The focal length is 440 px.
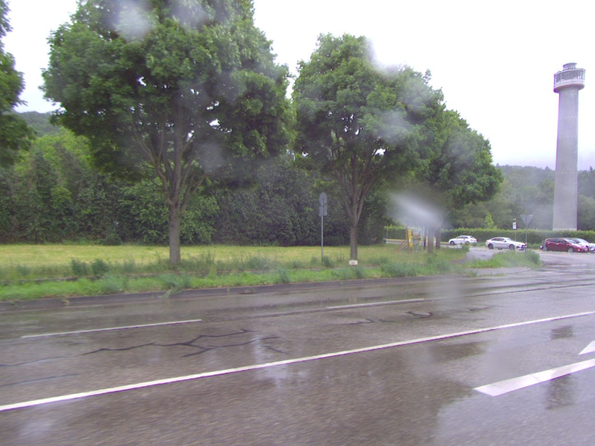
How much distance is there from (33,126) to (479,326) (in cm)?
1595

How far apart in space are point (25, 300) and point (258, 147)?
8689mm

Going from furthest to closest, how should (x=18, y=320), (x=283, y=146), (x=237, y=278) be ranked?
(x=283, y=146) > (x=237, y=278) > (x=18, y=320)

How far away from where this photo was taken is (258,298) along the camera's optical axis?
34.1 ft

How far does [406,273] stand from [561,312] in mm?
7065

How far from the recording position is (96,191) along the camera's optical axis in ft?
140

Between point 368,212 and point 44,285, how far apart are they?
2119 inches

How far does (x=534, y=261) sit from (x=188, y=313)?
2253 centimetres

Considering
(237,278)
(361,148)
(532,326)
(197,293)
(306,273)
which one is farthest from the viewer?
(361,148)

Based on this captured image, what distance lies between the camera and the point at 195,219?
45.1 meters

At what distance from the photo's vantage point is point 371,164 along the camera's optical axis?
20552 millimetres

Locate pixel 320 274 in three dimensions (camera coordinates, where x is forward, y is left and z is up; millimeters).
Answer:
(14083, -727, -1597)

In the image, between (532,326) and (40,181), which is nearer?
(532,326)

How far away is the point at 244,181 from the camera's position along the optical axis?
62.9ft

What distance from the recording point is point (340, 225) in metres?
57.1

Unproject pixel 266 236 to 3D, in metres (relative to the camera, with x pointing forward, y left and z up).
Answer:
(50.61, 3.63, -1.56)

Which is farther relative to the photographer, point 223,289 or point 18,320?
point 223,289

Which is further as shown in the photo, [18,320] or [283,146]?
[283,146]

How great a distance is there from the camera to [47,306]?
9555mm

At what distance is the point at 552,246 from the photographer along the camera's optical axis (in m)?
48.1

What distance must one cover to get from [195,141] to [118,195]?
28125 mm

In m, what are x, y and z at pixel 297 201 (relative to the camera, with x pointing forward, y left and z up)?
(56.74, 0.11, 2.61)

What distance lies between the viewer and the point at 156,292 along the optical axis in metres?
10.8
